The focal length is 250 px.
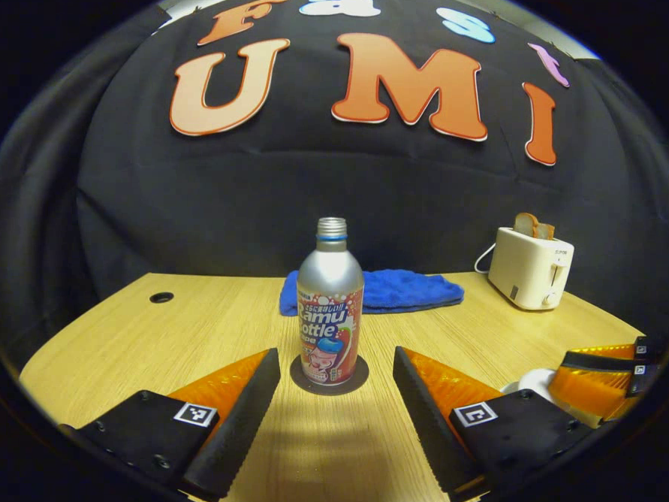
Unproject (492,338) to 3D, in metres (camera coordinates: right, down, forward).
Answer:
(0.236, 0.147, 0.278)

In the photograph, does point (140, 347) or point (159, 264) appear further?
point (159, 264)

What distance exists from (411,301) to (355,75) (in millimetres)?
505

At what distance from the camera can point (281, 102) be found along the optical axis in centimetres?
38.0

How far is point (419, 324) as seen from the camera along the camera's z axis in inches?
13.09

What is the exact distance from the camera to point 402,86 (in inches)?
14.65

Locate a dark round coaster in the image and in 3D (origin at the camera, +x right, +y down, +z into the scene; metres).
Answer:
[330, 389], at (-0.003, 0.158, 0.205)

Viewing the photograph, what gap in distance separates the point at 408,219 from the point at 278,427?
46.2 cm

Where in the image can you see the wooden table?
[152, 339]

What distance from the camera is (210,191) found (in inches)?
16.78

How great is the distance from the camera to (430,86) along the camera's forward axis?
1.215 ft

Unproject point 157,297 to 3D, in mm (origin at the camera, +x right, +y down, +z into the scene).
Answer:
(-339, 102, 361)

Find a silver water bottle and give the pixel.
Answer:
(329, 309)

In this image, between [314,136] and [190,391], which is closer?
[190,391]

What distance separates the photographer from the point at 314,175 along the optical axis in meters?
0.43

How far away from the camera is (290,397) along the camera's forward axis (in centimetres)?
19.3

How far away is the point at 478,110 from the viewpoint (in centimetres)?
38.6

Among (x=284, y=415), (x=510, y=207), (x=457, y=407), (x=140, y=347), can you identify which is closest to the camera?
(x=457, y=407)

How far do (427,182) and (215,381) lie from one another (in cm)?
50.0

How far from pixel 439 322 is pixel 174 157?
62.2 centimetres
